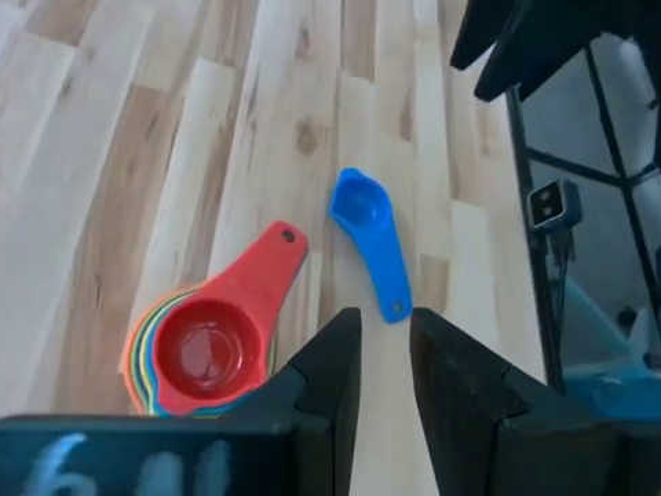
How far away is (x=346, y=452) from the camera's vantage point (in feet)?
0.232

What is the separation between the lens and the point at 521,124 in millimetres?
546

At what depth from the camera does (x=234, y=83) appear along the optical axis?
0.411 metres

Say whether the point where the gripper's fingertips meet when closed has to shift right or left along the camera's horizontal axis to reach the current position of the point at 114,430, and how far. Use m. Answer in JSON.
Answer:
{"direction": "left", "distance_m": 0.032}

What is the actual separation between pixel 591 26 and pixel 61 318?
34.8cm

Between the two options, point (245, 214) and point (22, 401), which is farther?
point (245, 214)

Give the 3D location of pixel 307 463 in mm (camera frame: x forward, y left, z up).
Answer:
(37, 2, -18)

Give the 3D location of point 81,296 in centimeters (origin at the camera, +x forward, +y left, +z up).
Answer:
(29.9, 16.3, -3.2)

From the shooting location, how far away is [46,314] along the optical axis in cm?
28.8

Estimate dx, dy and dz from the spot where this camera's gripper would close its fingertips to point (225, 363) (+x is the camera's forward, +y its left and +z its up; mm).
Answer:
(155, 76, -47)

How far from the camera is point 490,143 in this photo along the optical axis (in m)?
0.511

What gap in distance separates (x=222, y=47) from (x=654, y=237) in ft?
7.592

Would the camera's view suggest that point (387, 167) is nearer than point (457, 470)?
No

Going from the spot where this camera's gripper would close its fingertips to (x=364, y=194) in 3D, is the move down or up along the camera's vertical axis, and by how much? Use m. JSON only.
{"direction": "up", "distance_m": 0.067}

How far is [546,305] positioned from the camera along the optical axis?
1.449ft

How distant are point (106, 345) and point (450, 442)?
27.6 centimetres

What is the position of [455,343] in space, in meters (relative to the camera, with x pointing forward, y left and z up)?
(0.083, -0.023, -0.018)

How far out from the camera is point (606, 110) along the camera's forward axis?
244.6cm

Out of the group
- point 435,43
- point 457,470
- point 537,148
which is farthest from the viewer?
point 537,148

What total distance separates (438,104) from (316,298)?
0.284m

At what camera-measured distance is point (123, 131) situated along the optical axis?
0.355m

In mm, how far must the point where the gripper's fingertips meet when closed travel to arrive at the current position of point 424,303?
294

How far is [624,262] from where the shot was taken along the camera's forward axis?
194.0 centimetres

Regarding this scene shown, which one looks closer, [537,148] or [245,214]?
[245,214]

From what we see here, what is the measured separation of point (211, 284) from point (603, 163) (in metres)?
2.522

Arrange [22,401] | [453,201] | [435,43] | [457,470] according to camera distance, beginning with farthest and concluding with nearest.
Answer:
1. [435,43]
2. [453,201]
3. [22,401]
4. [457,470]

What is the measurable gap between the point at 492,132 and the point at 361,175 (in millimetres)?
219
